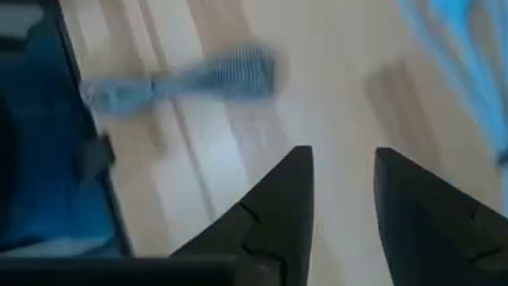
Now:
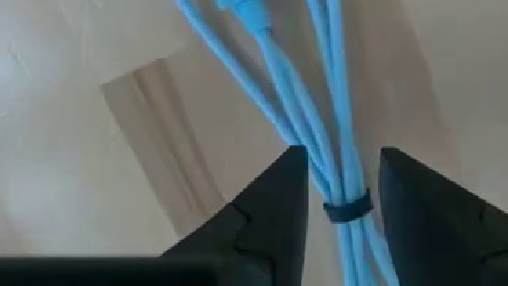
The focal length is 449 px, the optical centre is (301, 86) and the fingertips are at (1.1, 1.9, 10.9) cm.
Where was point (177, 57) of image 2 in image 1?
[412, 58]
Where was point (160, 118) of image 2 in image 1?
[398, 97]
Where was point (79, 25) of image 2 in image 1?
[351, 40]
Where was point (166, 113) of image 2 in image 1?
[402, 94]
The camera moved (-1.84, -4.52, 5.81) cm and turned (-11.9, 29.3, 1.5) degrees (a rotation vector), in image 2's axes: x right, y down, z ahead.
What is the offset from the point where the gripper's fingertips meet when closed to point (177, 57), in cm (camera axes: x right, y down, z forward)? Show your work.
Same point in image 1: (412, 58)
Lens distortion: small
Without the rotation = (412, 58) rotated by (11.9, -29.3, -1.5) degrees = (174, -41)
Parallax in y = -41 - 57 = -98 px
Pixels from centre = -41 - 86 = -127 px
Depth = (focal length * move down - pixels from centre * move ahead) / parallax = (449 * (-4.52) - (-127) * 5.81) / (-98) = (-2029.48 - (-737.87)) / (-98) = -1291.61 / (-98) = 13.2 cm
Right of the camera = (x - centre x) * depth / focal length = (177 - 301) * 13.2 / 449 = -3.6 cm
Down from the camera = (y - centre y) * depth / focal length = (57 - 86) * 13.2 / 449 = -0.9 cm
Offset = (right, down, depth) - fingertips = (-3.6, -0.9, 13.2) - (1.1, 1.9, 10.9) = (-4.7, -2.8, 2.3) cm
Between the fingers? no
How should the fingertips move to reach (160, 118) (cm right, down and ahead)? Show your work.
Same point in image 1: (398, 97)
Lens distortion: small
Without the rotation = (398, 97) rotated by (11.9, -29.3, -1.5) degrees = (161, 0)
Parallax in y = 0 - 118 = -118 px
Pixels from centre = 0 - 86 = -86 px
Depth = (focal length * move down - pixels from centre * move ahead) / parallax = (449 * (-4.52) - (-86) * 5.81) / (-118) = (-2029.48 - (-499.66)) / (-118) = -1529.82 / (-118) = 13.0 cm
Right of the camera = (x - centre x) * depth / focal length = (160 - 301) * 13.0 / 449 = -4.1 cm
Down from the camera = (y - centre y) * depth / focal length = (118 - 86) * 13.0 / 449 = 0.9 cm
Offset = (right, down, depth) - fingertips = (-4.1, 0.9, 13.0) - (1.1, 1.9, 10.9) = (-5.2, -1.0, 2.1) cm
Between the fingers? no
